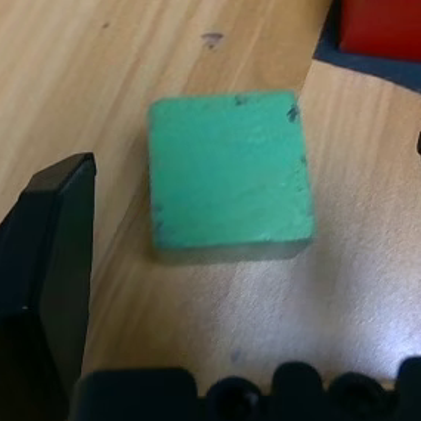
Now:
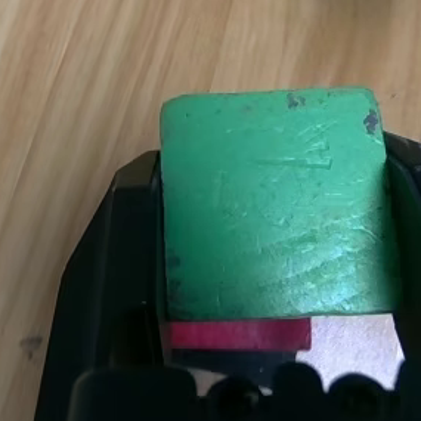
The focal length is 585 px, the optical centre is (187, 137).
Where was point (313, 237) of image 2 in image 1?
moved
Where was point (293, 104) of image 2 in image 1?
moved
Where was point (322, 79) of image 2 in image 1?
out of view
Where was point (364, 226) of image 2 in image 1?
moved
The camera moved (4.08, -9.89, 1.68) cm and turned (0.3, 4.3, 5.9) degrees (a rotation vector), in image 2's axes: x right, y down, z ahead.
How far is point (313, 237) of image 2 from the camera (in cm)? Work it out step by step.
In image 1: it moved, so can't triangulate
Depth by eye ≈ 10.6 cm
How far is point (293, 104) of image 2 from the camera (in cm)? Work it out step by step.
In image 1: it moved, so can't triangulate
Depth by eye ≈ 11.4 cm
